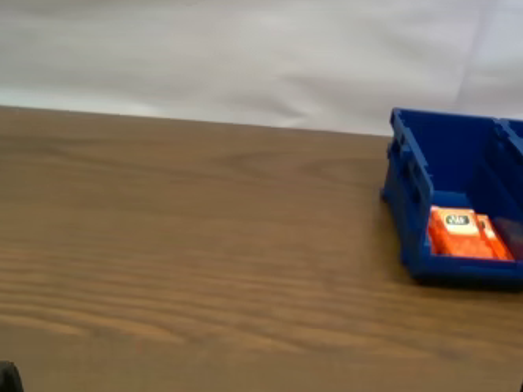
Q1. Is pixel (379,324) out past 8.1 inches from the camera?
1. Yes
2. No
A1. 1. Yes

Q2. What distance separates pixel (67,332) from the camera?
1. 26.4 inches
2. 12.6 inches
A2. 2. 12.6 inches

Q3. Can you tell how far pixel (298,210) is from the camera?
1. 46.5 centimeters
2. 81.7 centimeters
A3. 1. 46.5 centimeters

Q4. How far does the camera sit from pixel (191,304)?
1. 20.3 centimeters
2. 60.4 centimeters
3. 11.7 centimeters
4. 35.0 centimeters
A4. 4. 35.0 centimeters

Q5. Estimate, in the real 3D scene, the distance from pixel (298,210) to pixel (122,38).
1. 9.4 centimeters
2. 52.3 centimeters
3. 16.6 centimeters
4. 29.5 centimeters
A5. 4. 29.5 centimeters

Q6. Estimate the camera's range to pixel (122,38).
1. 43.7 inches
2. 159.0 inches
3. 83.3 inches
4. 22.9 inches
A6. 4. 22.9 inches

